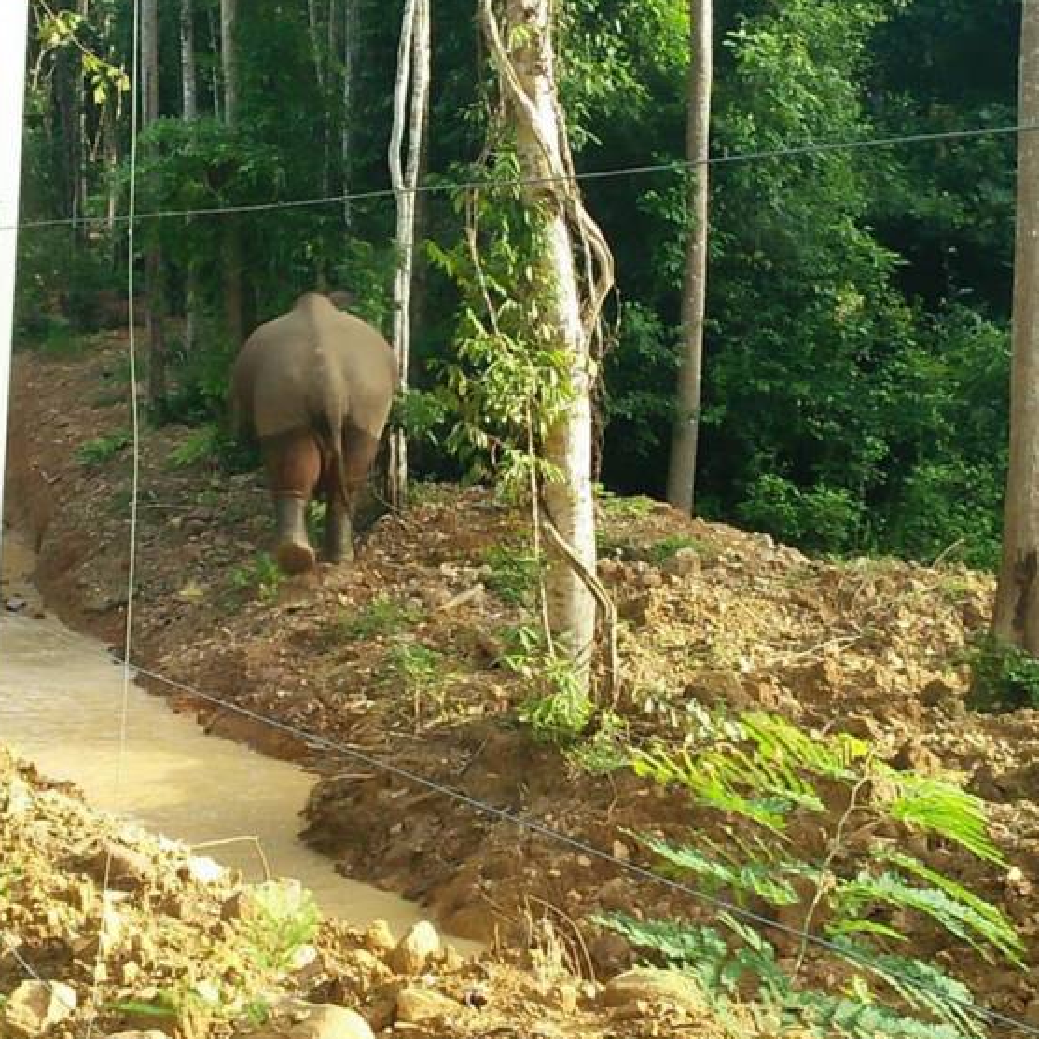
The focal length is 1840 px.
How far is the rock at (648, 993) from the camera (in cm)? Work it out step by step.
Edge pixels: (600, 996), (708, 1002)
Real size ≈ 26.0 cm
Size in pixels = √((708 − 600)² + (1002 − 996)²) = 108 px
Depth = focal length × real size / size in pixels = 1840 × 26.0 / 108 = 443.0 cm
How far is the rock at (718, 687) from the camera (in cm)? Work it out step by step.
Edge pixels: (685, 687), (752, 699)
Real size ≈ 30.8 cm
Size in pixels = √((752 − 685)² + (699 − 687)²) = 68 px
Depth = focal length × real size / size in pixels = 1840 × 30.8 / 68 = 833.4 cm
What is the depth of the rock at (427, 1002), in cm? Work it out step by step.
Edge pixels: (396, 1005), (459, 1005)
Real size ≈ 15.1 cm
Size in pixels = 459 − 396 = 63 px
Depth = focal length × real size / size in pixels = 1840 × 15.1 / 63 = 441.0 cm
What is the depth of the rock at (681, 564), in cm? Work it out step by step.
Edge pixels: (661, 563), (701, 563)
Real size ≈ 24.4 cm
Size in pixels = 701 − 661 = 40 px
Depth = focal length × real size / size in pixels = 1840 × 24.4 / 40 = 1122.4 cm
